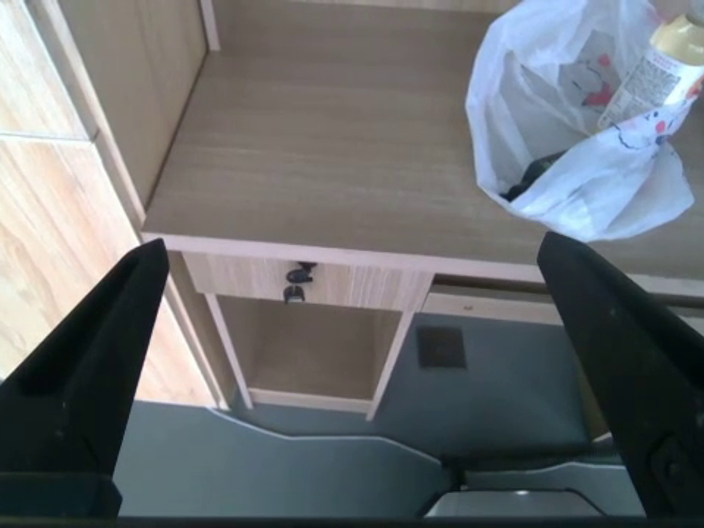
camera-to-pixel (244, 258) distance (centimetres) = 53.6
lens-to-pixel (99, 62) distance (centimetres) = 39.1
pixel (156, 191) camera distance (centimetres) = 52.2
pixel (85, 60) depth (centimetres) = 36.7
